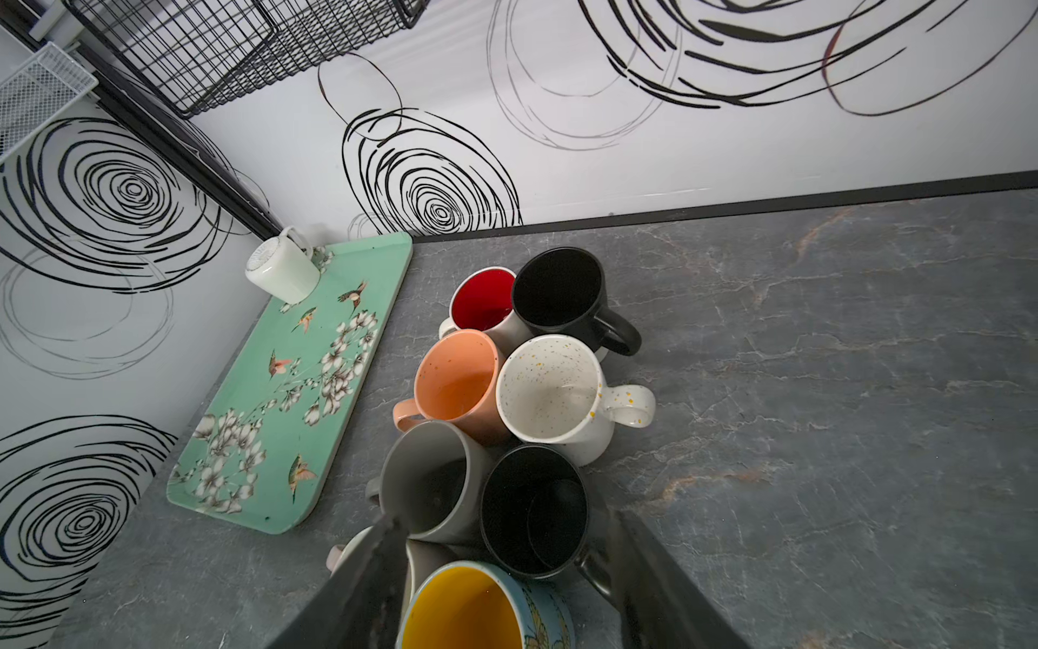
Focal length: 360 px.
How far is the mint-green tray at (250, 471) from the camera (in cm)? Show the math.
True size ≈ 45.2 cm
Edge pixels: (230, 521), (341, 243)
Apparent size = √((341 - 230)² + (521 - 243)²) = 299 px
Distance from the camera = focal length × true size / apparent size = 360 × 45.2 / 299 = 54.4 cm
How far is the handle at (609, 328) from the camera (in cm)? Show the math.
True size ≈ 4.5 cm
Edge pixels: (593, 318), (638, 348)
Apparent size = √((638 - 593)² + (348 - 318)²) = 54 px
Distance from the camera = focal length × true size / apparent size = 360 × 4.5 / 54 = 30.0 cm
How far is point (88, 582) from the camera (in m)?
0.520
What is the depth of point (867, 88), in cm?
32.6
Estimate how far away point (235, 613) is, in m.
0.405
